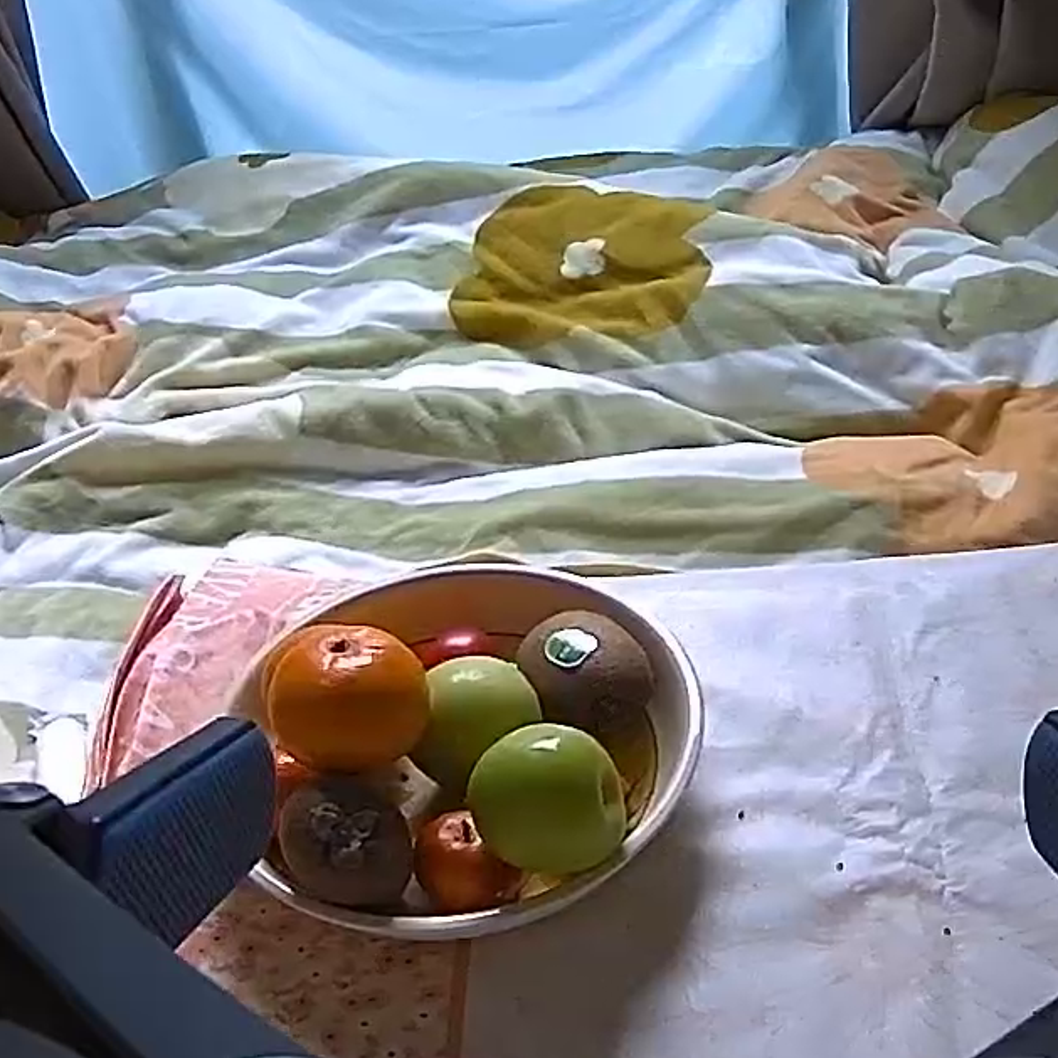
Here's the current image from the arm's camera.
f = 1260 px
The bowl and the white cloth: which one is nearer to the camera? It's the white cloth.
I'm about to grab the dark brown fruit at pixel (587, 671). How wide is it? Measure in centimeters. I'd estimate 4.7 cm.
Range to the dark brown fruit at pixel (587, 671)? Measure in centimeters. I'd estimate 49.1 cm.
